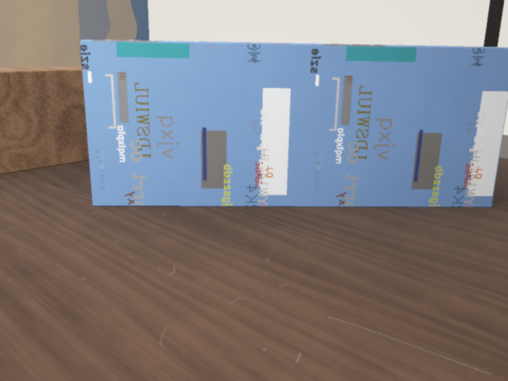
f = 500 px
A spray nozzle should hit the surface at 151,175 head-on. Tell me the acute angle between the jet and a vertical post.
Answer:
approximately 90°
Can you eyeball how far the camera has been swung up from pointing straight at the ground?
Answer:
approximately 74°
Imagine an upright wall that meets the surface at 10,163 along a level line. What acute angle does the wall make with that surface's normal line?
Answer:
approximately 90°
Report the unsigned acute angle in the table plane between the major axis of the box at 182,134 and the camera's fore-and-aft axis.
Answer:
approximately 87°
